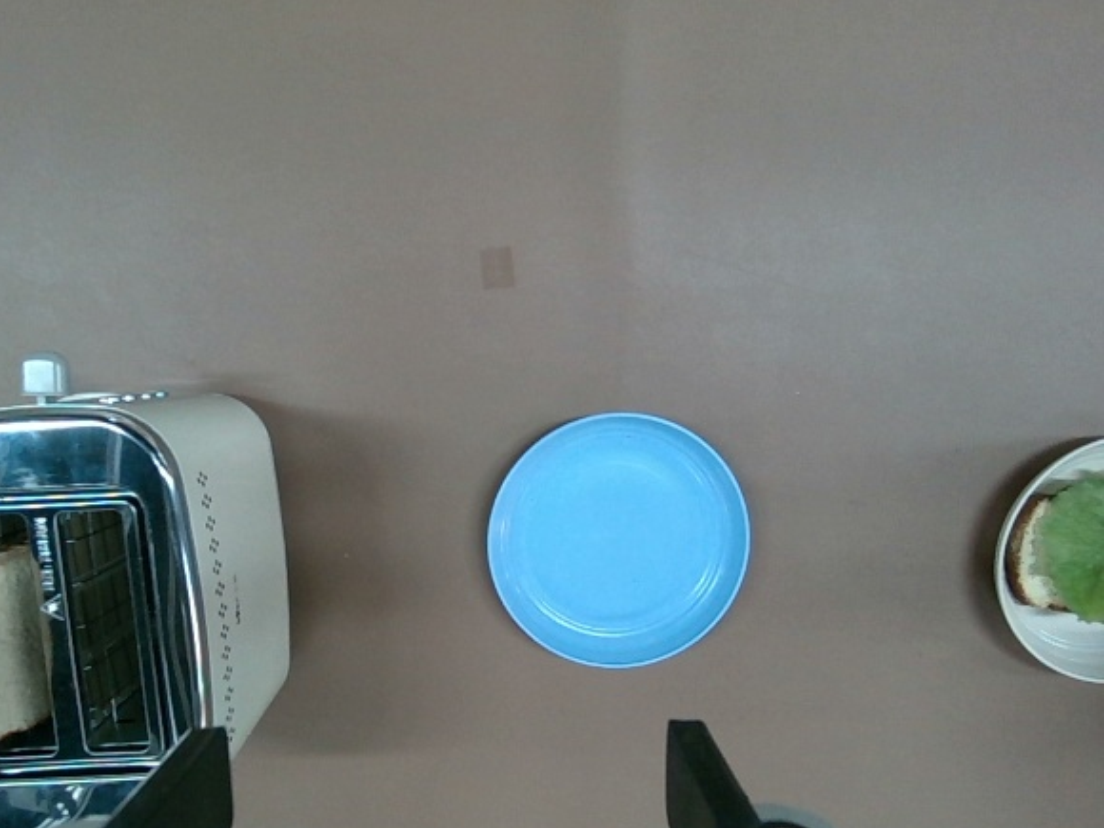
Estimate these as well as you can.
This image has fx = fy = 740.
(1) If I flick the toaster sideways toward whichever left-or-right border of the image is farthest, does it go left or right?
Solution: Right.
(2) Swinging the camera to the left, is the toaster lost from view earlier or later than the middle of the current shot?
Solution: Later.
